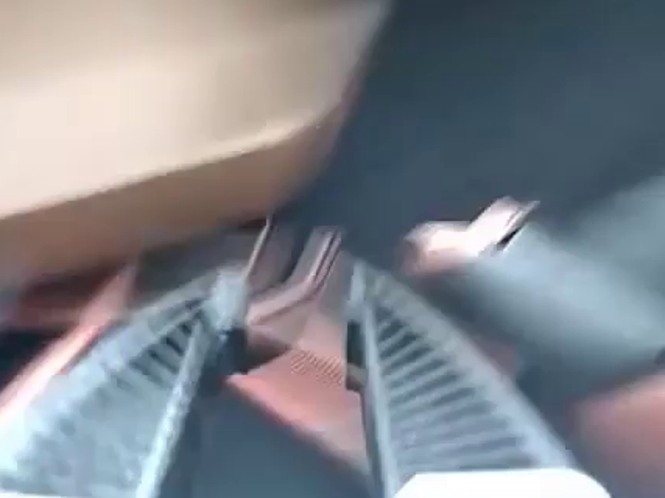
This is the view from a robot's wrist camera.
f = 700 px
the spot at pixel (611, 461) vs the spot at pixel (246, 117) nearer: The spot at pixel (611, 461)
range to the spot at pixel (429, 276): 207 mm
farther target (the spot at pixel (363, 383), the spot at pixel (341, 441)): The spot at pixel (341, 441)
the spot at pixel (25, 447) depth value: 85 mm
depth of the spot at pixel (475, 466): 86 mm
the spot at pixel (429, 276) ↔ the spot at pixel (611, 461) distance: 68 mm
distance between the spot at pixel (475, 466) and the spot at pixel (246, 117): 164 mm
